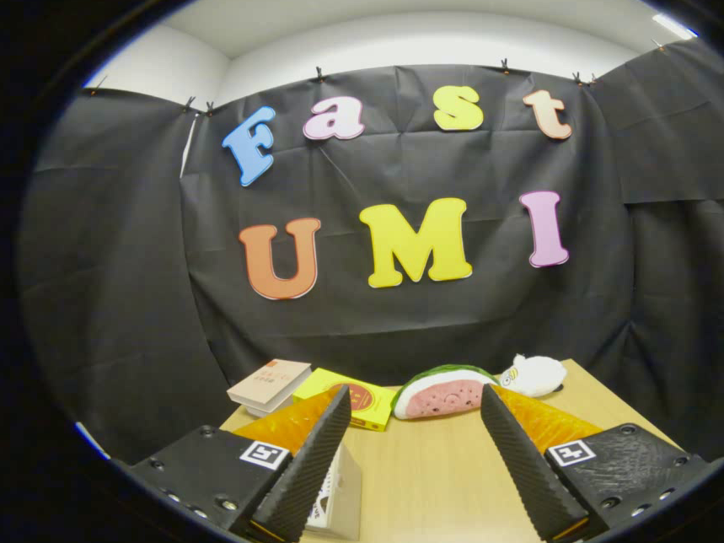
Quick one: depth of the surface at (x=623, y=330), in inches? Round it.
28
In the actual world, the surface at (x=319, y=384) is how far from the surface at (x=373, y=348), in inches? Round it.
10
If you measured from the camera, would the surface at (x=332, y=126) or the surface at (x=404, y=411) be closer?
surface at (x=404, y=411)
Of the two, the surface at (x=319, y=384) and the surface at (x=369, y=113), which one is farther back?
surface at (x=369, y=113)
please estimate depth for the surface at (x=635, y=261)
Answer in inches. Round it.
26
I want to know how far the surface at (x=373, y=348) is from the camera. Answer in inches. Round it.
35
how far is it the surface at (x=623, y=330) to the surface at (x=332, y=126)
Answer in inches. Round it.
59
